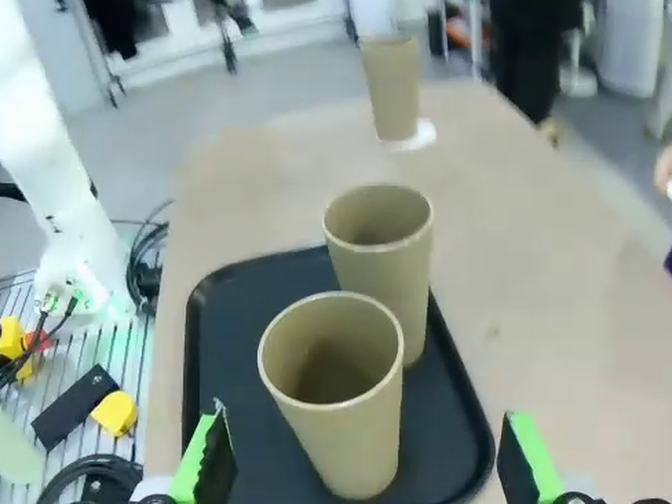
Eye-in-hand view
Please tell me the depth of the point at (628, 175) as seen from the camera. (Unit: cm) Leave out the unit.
204.1
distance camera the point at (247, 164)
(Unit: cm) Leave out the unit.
79.1
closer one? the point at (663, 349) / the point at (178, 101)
point at (663, 349)
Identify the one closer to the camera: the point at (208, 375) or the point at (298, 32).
point at (208, 375)
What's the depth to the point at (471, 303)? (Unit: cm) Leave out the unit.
50.3
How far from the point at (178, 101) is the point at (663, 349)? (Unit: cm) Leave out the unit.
344.1
